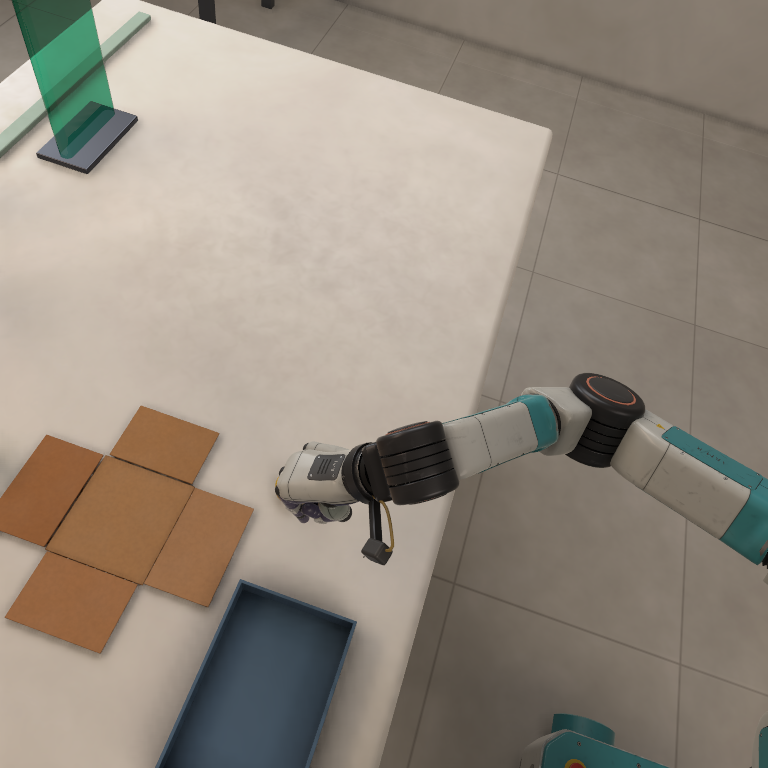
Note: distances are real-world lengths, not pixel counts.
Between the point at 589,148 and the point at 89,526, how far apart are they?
2677 mm

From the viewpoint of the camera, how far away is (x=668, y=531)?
1.88 metres

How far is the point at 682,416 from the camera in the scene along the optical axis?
6.961ft

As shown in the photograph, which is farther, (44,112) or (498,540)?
(498,540)

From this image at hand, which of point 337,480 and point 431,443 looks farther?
point 337,480

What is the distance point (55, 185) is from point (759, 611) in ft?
6.43

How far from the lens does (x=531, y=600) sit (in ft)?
5.63

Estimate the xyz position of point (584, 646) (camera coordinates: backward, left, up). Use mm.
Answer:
(-1670, -506, -662)

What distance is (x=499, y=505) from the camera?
1856mm

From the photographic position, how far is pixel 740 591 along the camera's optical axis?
5.946 ft

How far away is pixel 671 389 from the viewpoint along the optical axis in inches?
85.74

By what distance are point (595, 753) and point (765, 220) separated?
7.630 feet

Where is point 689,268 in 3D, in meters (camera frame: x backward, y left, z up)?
(-2.523, -1.164, 0.440)

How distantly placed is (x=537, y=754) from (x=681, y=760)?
1.494 ft

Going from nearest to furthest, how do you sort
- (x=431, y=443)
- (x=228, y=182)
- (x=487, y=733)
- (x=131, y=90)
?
(x=431, y=443) < (x=228, y=182) < (x=131, y=90) < (x=487, y=733)

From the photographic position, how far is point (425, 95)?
1465 mm

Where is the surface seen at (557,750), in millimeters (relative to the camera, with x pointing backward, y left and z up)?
(-1327, -348, -735)

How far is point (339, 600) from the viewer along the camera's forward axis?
2.717ft

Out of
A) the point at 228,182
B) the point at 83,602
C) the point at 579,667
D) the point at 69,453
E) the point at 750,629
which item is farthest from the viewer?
the point at 750,629

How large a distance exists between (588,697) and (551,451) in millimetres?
1082

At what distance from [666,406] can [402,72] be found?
1901 mm

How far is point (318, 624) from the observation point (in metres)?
0.81
